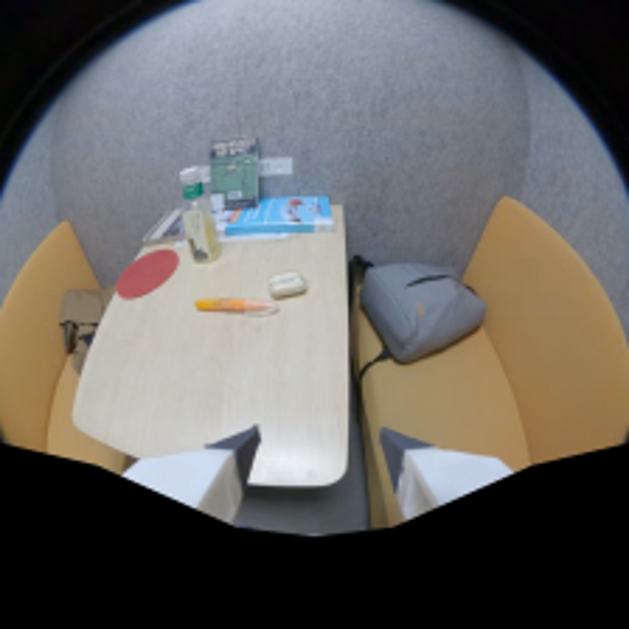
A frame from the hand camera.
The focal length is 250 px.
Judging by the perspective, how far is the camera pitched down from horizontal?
47°.
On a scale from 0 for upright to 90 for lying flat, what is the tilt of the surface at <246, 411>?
90°.
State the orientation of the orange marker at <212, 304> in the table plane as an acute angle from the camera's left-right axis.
3°.
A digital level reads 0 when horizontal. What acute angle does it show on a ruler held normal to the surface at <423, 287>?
82°.
